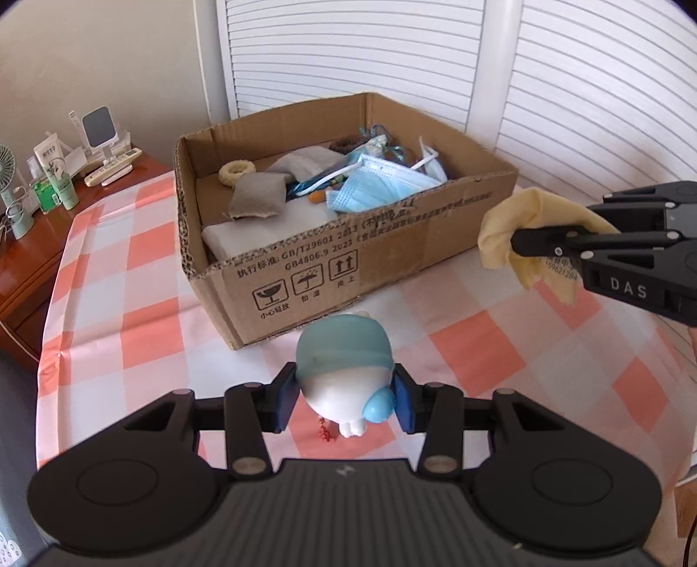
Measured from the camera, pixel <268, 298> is 19.0 cm away.
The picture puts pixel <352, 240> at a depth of 19.0 cm.
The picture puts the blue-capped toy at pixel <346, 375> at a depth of 12.4 cm.
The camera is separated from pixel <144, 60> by 57.8 cm.
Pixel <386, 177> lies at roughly 26.8 cm from the camera.
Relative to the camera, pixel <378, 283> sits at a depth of 23.5 cm.
